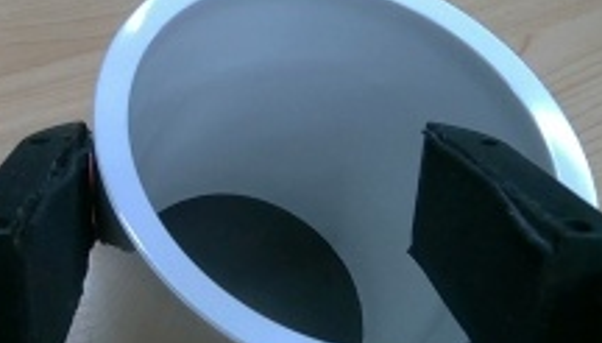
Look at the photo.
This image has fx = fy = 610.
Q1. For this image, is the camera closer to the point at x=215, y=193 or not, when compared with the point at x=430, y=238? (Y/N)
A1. N

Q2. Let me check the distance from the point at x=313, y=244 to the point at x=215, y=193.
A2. 3.2 centimetres

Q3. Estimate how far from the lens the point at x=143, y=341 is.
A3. 9.5 centimetres

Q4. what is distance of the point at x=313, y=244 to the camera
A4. 18.0 centimetres

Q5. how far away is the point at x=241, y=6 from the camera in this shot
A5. 11.8 centimetres

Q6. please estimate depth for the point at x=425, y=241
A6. 10.0 centimetres

